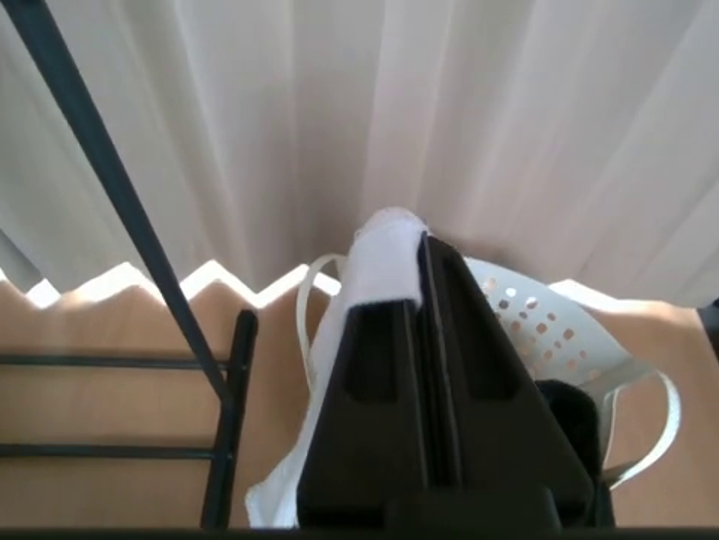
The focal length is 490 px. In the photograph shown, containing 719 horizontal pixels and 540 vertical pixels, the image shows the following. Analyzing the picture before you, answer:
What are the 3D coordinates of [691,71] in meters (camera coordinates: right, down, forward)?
(0.427, -0.255, 0.604)

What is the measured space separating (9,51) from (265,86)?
1.031 ft

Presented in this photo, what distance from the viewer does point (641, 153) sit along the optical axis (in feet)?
2.378

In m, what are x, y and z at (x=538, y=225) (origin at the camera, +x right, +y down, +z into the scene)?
(0.330, -0.081, 0.880)

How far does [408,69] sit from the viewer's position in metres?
0.628

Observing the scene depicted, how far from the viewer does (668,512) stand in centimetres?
85.1

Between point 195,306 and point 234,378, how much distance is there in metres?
0.212

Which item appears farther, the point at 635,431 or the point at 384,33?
the point at 635,431

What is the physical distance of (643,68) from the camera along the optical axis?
1.977ft

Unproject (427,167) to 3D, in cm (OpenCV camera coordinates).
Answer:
(11.1, -16.5, 77.8)

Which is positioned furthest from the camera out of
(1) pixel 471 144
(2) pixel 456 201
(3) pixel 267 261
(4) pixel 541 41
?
(3) pixel 267 261

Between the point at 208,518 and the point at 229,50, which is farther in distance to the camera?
the point at 208,518

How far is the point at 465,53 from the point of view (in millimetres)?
604

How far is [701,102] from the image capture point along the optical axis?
25.26 inches

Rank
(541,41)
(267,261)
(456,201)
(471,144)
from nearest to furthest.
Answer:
(541,41)
(471,144)
(456,201)
(267,261)

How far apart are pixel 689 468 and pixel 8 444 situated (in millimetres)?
1254

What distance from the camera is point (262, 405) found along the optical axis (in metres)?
0.933

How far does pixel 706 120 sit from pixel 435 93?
38.9 centimetres

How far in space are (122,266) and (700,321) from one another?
51.93 inches

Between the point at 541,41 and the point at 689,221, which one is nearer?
the point at 541,41

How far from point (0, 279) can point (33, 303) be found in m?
0.106

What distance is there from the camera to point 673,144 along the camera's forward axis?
2.319 feet

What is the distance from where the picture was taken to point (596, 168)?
2.483ft
